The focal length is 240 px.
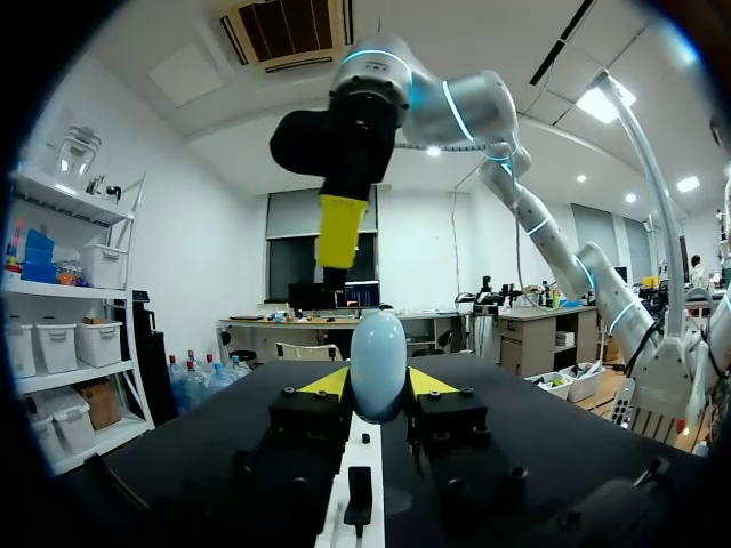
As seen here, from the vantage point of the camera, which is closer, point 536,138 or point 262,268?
point 536,138

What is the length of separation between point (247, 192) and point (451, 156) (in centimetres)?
271.2

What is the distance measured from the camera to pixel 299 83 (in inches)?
51.14

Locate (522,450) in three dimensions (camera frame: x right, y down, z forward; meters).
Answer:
(0.182, 0.215, 0.202)

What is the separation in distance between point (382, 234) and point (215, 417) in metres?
2.96

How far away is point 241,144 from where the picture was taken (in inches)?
71.87

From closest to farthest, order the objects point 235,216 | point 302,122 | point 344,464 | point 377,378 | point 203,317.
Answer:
1. point 377,378
2. point 302,122
3. point 344,464
4. point 203,317
5. point 235,216

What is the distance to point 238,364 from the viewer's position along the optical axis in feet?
5.29

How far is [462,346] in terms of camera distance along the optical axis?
2687 mm

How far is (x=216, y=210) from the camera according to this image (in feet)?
7.44

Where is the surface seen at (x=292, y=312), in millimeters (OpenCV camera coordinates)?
(-888, 353, 2420)

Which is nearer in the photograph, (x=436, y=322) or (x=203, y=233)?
(x=203, y=233)

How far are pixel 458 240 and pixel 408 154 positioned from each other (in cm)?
136.3

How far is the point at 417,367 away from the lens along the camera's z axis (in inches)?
25.02

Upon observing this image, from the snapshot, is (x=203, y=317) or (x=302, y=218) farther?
(x=302, y=218)

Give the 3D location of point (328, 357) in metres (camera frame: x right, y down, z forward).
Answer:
(-0.323, 0.525, 1.516)

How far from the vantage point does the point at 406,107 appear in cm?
21.6

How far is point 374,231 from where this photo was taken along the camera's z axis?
3.13 meters

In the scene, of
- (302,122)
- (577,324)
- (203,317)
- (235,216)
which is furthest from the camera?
(235,216)

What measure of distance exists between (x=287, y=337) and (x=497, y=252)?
291.2cm

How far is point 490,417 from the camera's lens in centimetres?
30.9

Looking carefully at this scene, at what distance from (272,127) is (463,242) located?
2.67 meters

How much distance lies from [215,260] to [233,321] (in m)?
0.74
